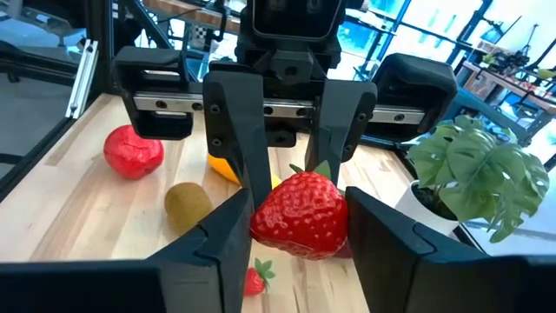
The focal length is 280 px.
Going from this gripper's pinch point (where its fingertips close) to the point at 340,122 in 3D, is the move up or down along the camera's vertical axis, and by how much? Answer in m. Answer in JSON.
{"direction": "up", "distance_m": 0.035}

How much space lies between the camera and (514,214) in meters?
0.359

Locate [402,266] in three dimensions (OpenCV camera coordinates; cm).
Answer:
(2.9, 2.5, 6.4)

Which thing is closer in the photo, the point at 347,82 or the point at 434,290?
the point at 434,290

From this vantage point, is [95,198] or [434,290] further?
[95,198]

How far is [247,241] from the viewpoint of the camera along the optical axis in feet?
0.301

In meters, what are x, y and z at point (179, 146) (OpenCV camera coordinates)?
(-0.179, -0.015, 0.520)

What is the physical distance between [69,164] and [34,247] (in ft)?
0.465

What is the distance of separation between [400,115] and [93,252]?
0.348 meters

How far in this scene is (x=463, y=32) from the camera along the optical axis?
12.076ft

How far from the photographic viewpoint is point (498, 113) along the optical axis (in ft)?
9.677

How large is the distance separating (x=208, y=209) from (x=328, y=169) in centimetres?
27.4

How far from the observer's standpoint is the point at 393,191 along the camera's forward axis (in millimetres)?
608

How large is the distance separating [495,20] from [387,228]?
4.642 meters

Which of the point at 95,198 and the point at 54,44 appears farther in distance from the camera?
the point at 54,44

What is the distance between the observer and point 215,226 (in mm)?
75

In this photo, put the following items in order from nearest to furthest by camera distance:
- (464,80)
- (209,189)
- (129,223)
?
(129,223)
(209,189)
(464,80)

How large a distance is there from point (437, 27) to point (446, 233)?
13.772ft

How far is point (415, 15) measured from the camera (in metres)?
3.752

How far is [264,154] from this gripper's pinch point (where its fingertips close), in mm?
31

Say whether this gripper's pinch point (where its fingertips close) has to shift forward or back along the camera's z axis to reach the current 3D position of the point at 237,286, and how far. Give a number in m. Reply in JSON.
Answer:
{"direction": "back", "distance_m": 0.028}

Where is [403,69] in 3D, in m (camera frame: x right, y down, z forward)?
(0.068, -0.046, 0.152)

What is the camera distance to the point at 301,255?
0.100 meters

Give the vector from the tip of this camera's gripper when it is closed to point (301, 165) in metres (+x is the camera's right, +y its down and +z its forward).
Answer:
(0.039, 0.003, 0.472)

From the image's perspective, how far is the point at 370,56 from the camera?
414.8 centimetres

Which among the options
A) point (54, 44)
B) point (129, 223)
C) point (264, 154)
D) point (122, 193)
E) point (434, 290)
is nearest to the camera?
point (434, 290)

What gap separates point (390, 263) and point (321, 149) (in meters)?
0.070
